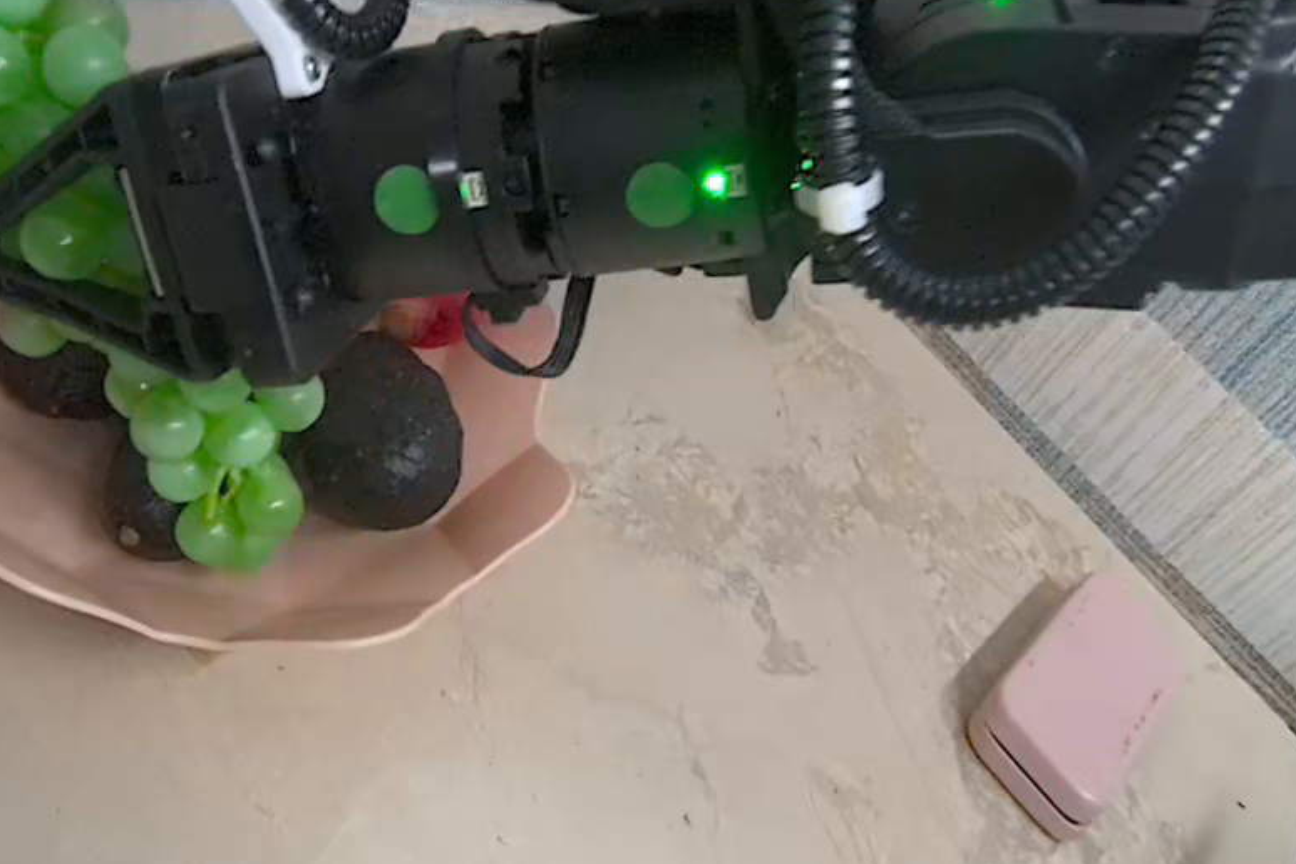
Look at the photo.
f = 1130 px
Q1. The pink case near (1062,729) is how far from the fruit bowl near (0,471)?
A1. 446 millimetres.

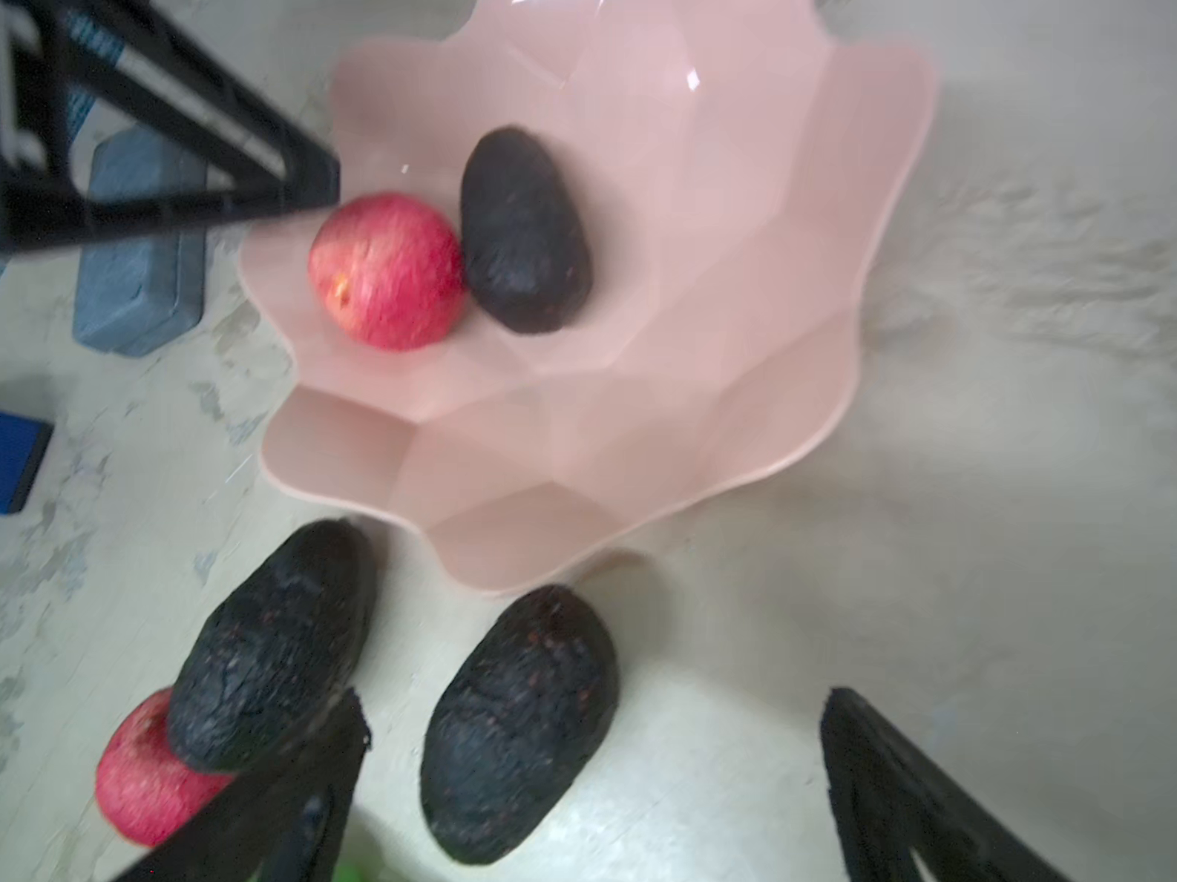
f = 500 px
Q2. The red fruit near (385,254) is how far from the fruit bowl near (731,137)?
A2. 142 millimetres.

